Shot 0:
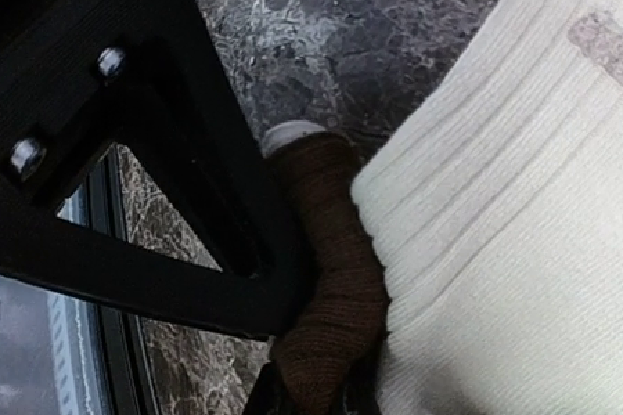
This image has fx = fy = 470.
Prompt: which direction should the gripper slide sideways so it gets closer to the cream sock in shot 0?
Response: Right

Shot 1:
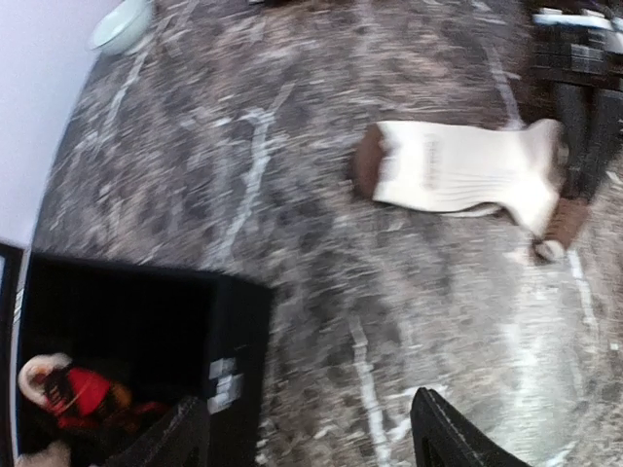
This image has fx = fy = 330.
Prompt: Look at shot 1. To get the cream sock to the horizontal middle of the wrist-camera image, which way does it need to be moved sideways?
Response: Left

